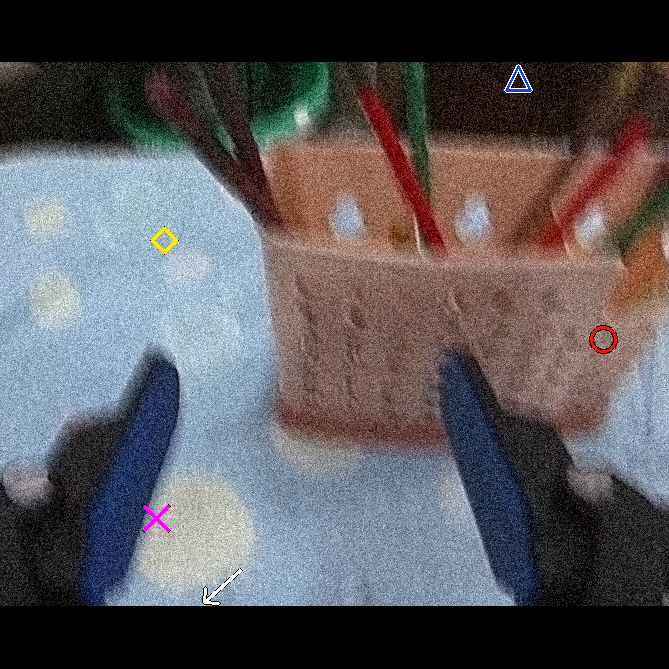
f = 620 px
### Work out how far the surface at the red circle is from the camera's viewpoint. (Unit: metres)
0.261 m.

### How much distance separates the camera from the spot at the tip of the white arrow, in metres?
0.275 m.

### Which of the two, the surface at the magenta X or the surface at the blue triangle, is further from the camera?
The surface at the blue triangle.

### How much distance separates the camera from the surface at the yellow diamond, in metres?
0.399 m.

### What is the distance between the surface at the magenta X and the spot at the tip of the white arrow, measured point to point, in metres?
0.050 m.

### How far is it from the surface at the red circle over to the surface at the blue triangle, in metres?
0.727 m.

